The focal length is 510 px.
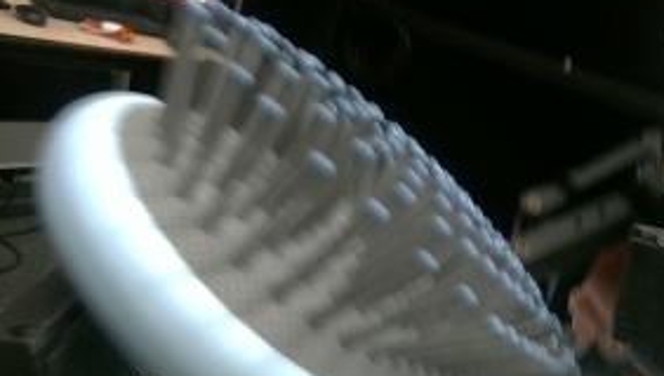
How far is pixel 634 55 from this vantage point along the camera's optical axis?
113.1 centimetres

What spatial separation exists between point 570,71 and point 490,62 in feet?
0.664

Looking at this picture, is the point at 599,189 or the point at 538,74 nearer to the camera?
the point at 599,189

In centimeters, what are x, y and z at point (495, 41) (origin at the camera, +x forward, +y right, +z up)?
(130.2, 41.5, 37.2)

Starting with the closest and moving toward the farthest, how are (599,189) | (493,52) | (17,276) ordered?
(599,189)
(493,52)
(17,276)

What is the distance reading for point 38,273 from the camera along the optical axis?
4.979 feet

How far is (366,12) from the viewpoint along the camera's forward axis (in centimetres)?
151.3

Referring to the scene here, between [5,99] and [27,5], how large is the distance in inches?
19.15

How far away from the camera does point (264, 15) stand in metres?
1.559

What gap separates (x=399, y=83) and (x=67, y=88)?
103.7 centimetres

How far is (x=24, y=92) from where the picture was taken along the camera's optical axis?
1.559m

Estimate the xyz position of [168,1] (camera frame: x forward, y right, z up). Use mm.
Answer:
(1664, -517, 591)

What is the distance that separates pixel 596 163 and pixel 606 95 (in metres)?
1.090

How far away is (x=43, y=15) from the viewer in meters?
1.162

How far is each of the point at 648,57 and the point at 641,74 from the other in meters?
0.037

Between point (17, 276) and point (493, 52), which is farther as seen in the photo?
point (17, 276)

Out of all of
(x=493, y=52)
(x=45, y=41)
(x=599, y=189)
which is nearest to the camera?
(x=599, y=189)

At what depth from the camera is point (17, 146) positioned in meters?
1.555

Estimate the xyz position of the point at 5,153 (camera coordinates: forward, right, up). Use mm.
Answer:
(1538, -964, 99)

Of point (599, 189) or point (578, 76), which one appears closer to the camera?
point (599, 189)

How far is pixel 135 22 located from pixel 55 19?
0.868 feet

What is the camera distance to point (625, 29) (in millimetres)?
1142

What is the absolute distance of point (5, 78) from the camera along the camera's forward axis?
1.511 m
